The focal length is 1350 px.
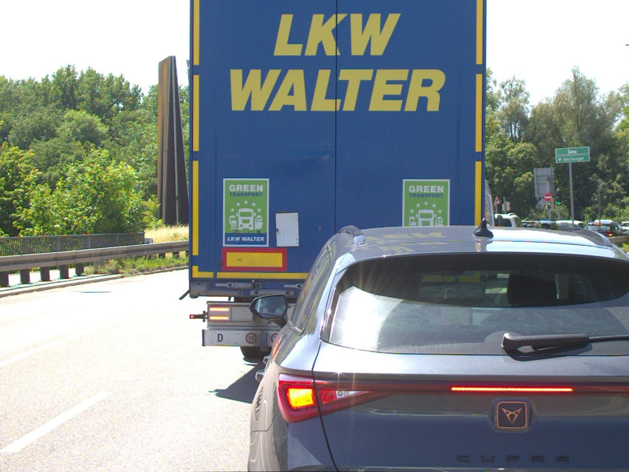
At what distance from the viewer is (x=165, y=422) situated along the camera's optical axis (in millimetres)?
9980

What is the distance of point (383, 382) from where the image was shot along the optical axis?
425cm

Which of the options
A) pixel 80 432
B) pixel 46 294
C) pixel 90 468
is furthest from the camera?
pixel 46 294

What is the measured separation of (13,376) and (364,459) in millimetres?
9236

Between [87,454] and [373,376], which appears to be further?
[87,454]

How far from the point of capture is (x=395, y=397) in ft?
13.7

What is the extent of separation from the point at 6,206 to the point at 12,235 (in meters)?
4.15

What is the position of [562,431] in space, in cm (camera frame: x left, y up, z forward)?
(-77, -61, 421)

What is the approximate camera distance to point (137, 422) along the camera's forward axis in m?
9.86

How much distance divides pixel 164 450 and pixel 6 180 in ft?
130

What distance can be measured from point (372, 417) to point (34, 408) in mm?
6927

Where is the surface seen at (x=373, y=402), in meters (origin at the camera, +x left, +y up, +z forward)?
(-0.19, -0.52, 4.23)

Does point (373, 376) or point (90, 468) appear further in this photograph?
point (90, 468)

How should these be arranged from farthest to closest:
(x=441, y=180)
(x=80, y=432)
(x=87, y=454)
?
(x=441, y=180) > (x=80, y=432) > (x=87, y=454)

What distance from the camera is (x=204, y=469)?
320 inches

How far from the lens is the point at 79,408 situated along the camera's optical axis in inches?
418

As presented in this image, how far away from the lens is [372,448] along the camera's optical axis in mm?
4218

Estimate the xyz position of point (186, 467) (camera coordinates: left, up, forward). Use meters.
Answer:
(0.77, -1.38, 8.12)

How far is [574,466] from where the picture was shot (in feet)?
13.5

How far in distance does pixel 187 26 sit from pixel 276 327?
5053 millimetres

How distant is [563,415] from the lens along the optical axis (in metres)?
4.20

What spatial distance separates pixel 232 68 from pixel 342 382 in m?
7.64
